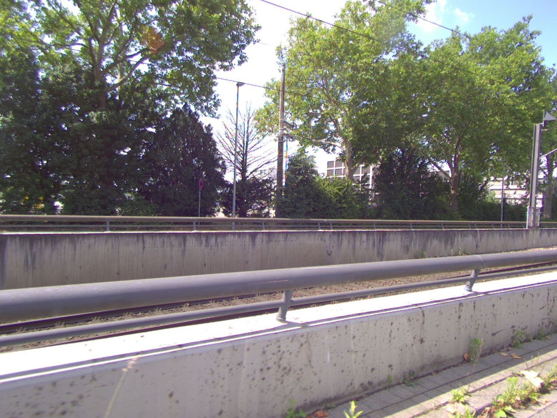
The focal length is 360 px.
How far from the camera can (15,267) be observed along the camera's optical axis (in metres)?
7.73

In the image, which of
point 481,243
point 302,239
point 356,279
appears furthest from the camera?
point 481,243

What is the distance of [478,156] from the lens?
40223 millimetres

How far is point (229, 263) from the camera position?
35.4 feet

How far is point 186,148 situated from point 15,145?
28.7 ft

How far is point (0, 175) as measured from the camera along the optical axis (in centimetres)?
1734

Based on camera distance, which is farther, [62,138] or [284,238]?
[62,138]

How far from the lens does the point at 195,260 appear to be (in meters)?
10.2

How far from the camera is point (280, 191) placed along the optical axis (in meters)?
26.1

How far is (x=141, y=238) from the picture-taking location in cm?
934

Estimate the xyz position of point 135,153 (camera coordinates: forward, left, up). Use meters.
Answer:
(21.16, 8.67, 3.23)

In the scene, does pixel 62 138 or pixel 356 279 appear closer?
pixel 356 279

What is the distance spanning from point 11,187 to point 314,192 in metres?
18.5

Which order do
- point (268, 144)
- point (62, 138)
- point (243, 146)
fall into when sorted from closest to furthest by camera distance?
point (62, 138)
point (243, 146)
point (268, 144)

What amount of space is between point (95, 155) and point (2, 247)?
1178 cm

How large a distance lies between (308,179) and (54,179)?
1593 centimetres

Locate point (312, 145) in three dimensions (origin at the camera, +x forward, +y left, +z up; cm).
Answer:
(3220, -302, 540)

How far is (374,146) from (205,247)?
22881 millimetres

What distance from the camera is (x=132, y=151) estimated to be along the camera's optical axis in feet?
62.1

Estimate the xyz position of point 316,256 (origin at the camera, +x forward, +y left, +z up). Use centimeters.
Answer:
(1286, -134, -164)

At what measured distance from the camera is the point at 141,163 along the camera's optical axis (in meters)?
19.5

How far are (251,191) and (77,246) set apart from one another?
50.8ft

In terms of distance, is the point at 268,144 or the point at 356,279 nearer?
the point at 356,279
